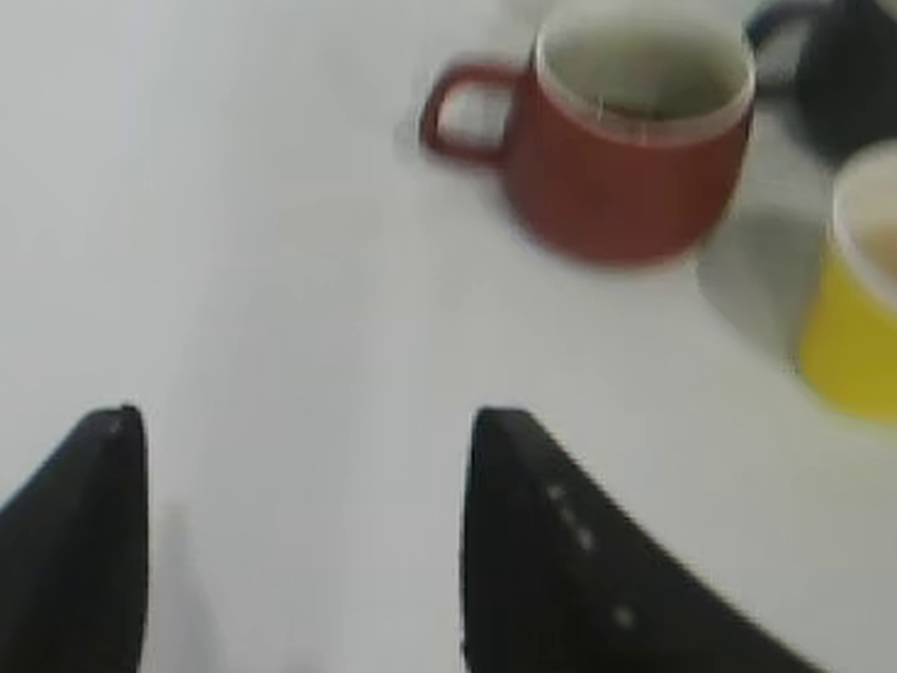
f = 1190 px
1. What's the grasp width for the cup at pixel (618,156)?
3.6 inches
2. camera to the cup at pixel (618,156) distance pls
16.4 inches
